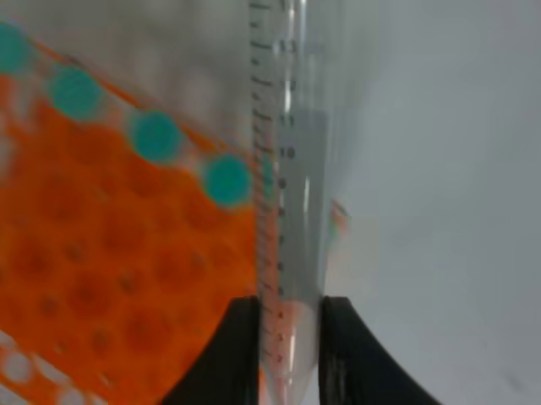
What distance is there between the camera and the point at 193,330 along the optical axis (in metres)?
0.286

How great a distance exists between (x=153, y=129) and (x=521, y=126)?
220 mm

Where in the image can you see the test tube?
[291, 168]

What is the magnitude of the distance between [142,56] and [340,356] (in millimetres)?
300

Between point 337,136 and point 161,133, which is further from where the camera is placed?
point 337,136

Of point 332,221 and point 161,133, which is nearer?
point 161,133

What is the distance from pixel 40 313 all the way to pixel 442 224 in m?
0.241

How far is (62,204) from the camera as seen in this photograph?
0.294 meters

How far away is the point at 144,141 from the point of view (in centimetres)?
29.2

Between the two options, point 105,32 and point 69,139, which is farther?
point 105,32

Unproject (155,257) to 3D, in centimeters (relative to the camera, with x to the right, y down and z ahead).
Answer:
(-6.6, 3.1, 29.0)

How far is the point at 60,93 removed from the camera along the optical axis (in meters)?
0.295

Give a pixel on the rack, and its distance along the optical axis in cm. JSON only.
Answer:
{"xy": [102, 278], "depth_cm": 29.3}

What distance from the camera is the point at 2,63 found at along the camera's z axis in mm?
292

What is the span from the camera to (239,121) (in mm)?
334

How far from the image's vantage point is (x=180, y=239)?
290 millimetres

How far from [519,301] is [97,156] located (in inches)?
10.31

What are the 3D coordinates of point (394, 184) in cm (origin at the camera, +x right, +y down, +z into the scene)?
(7.6, -1.2, 32.0)

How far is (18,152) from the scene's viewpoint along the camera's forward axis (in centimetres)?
29.3
